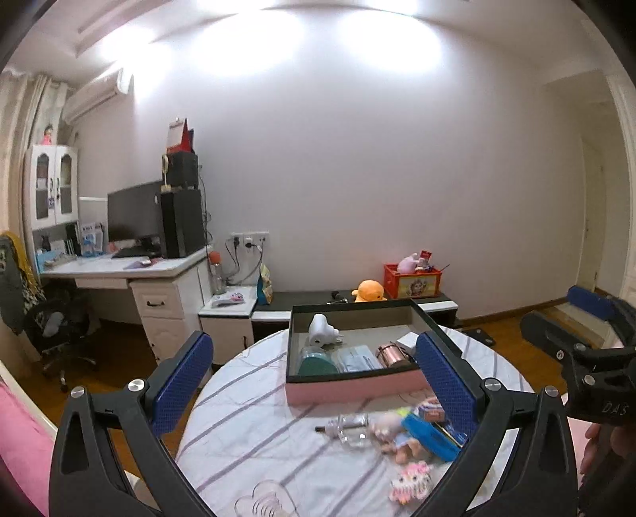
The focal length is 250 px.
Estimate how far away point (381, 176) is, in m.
1.410
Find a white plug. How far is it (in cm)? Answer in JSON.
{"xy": [320, 330], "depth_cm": 44.3}
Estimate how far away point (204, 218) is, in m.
1.436
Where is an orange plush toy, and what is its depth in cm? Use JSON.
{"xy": [368, 291], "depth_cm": 128.0}
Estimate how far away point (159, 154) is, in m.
1.330
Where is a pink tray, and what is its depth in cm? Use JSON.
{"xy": [353, 385], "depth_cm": 31.2}
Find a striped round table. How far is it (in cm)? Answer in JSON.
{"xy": [247, 429], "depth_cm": 26.4}
